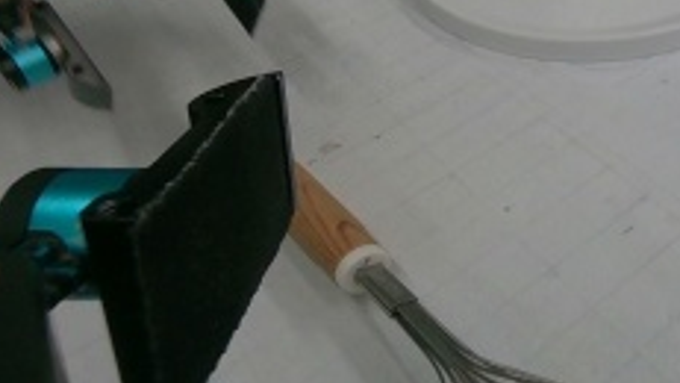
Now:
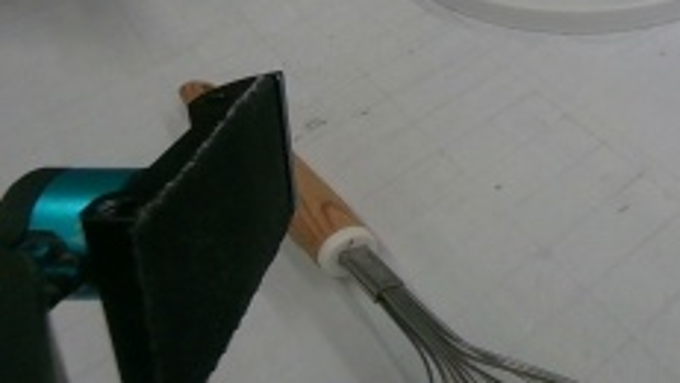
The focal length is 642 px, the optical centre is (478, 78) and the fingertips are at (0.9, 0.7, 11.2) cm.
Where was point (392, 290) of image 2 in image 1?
[407, 305]
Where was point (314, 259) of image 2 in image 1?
[331, 276]
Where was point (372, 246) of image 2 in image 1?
[386, 263]
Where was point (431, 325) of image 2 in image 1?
[445, 339]
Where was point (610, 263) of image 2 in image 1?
[616, 281]
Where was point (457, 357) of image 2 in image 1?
[470, 369]
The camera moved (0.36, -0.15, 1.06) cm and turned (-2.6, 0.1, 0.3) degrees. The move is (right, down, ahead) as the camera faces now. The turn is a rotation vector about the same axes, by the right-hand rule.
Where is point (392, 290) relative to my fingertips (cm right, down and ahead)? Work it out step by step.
In image 1: (407, 305)
Lens distortion: small
Corrected for the turn = (407, 305) rotated by (2.6, -0.1, -0.3) degrees = (408, 273)
Shift in y = 273 - 290 = -17 px
Pixels from centre = 273 - 78 = 195 px
Depth = (focal length * move down - pixels from centre * move ahead) / shift = (642 * (-0.15) - 195 * 1.06) / (-17) = (-96.3 - 206.7) / (-17) = -303 / (-17) = 17.8 cm
Right of the camera = (x - centre x) * depth / focal length = (392 - 478) * 17.8 / 642 = -2.4 cm
Down from the camera = (y - centre y) * depth / focal length = (290 - 78) * 17.8 / 642 = 5.9 cm
Offset = (right, down, depth) - fingertips = (-2.4, 5.9, 17.8) - (0.9, 0.7, 11.2) = (-3.3, 5.2, 6.6) cm
Would closing now pinch that exact spot? no
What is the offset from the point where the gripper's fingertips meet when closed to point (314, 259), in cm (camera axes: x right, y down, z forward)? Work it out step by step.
In image 1: (331, 276)
Lens distortion: small
Corrected for the turn = (331, 276) rotated by (2.6, -0.1, -0.3) degrees = (333, 245)
Shift in x = 333 - 314 = 19 px
Pixels from centre = 333 - 478 = -145 px
Depth = (focal length * move right - pixels from centre * move ahead) / shift = (642 * 0.36 - (-145) * 1.06) / 19 = (231.12 - (-153.7)) / 19 = 384.82 / 19 = 20.3 cm
Right of the camera = (x - centre x) * depth / focal length = (314 - 478) * 20.3 / 642 = -5.2 cm
Down from the camera = (y - centre y) * depth / focal length = (259 - 78) * 20.3 / 642 = 5.7 cm
Offset = (right, down, depth) - fingertips = (-5.2, 5.7, 20.3) - (0.9, 0.7, 11.2) = (-6.1, 5.0, 9.1) cm
Would closing now pinch that exact spot? no
